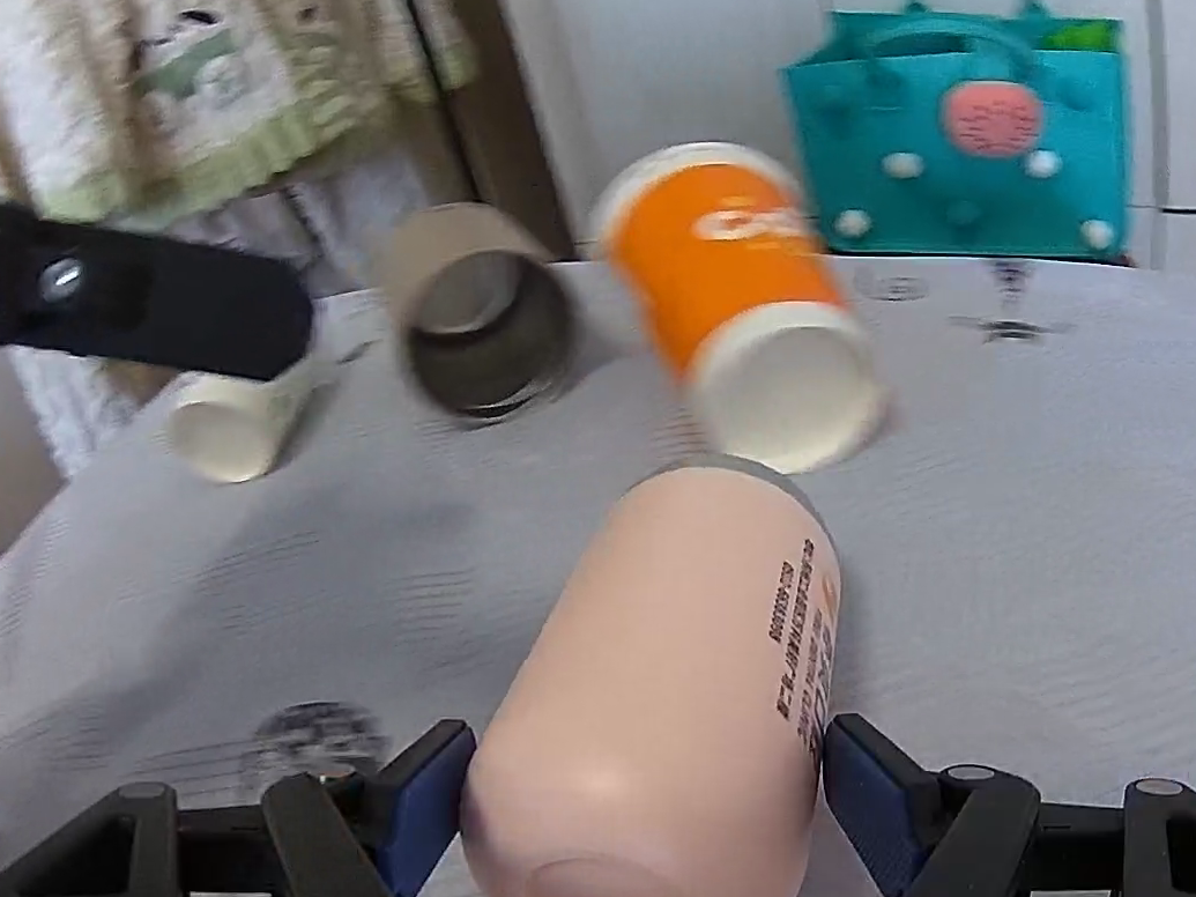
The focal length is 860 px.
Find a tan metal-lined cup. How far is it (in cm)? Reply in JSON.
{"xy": [483, 317], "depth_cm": 34.3}
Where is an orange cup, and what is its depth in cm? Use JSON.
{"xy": [707, 234], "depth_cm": 28.9}
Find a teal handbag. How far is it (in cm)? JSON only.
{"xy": [945, 128], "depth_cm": 62.8}
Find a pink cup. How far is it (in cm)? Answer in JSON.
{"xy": [637, 813], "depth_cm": 11.2}
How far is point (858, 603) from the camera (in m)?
0.23
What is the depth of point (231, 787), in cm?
23.2
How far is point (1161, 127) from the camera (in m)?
0.72
